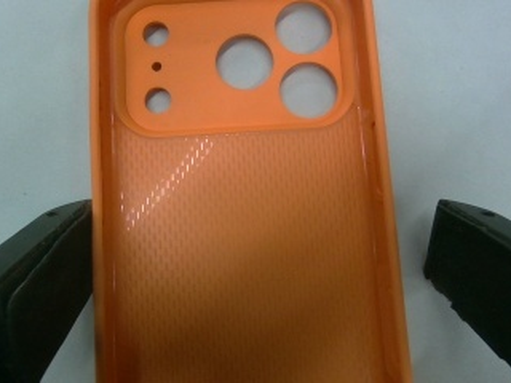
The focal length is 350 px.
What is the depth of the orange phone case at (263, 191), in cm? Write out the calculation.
Actual size ~ 7.4 cm
Endpoints: (93, 191), (390, 191)
Size in the image = 390 - 93 = 297 px
Distance = focal length * actual size / size in the image = 350 * 7.4 / 297 = 8.7 cm
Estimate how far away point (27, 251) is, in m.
0.063
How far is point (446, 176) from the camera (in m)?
0.101
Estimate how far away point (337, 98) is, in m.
0.101
